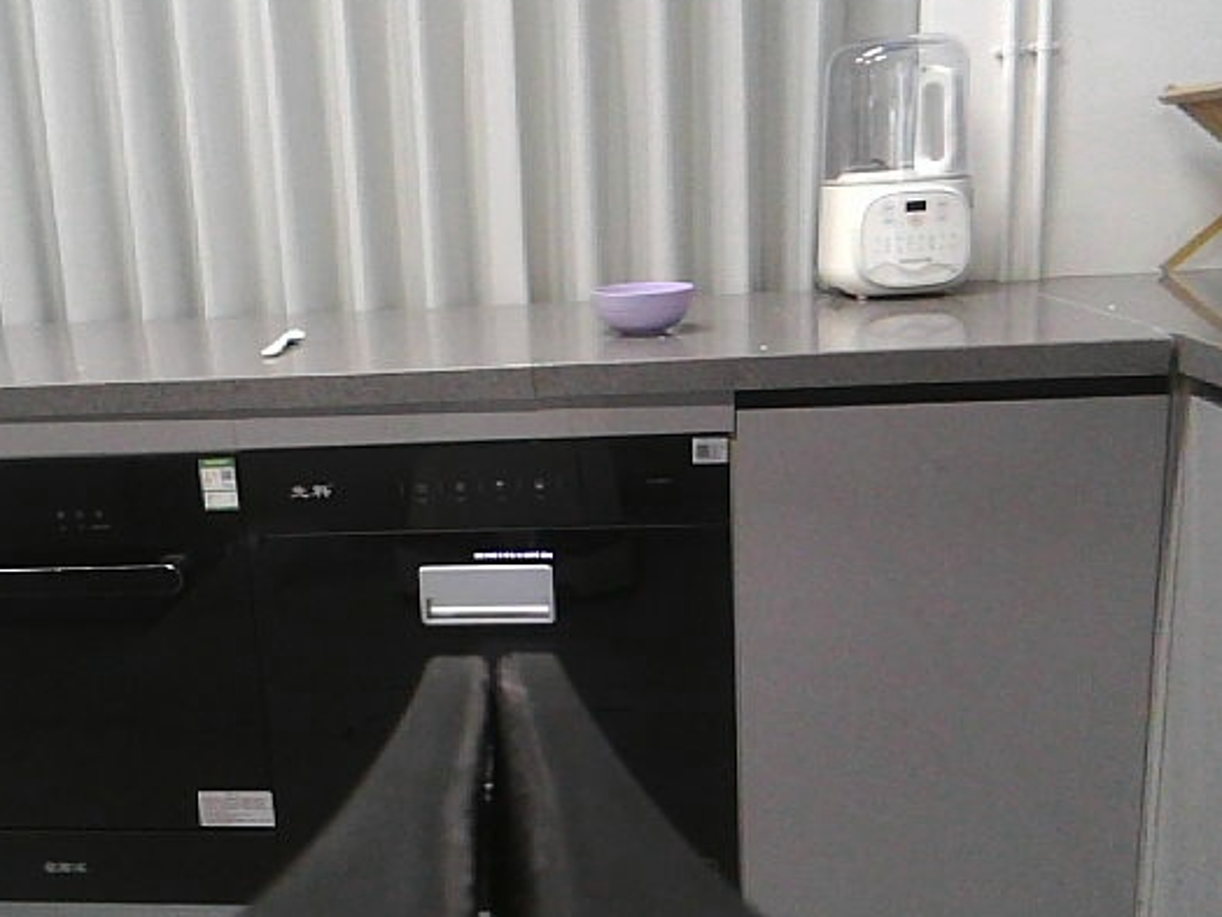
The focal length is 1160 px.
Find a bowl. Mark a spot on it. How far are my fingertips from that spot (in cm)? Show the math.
Where the fingertips would meet: pixel (498, 739), depth ≈ 12.0 cm
Bowl: pixel (633, 306), depth ≈ 144.5 cm
Forward = object depth - fingertip depth = 144.5 - 12.0 = 132.5 cm
Right of the fingertips ≈ 16.9 cm
Down from the fingertips ≈ -21.0 cm
Distance = √(forward² + right² + down²) = √(132.5² + 16.9² + (-21.0)²) = 135.2 cm
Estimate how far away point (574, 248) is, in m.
1.911
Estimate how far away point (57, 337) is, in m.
1.830
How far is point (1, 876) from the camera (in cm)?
157.4
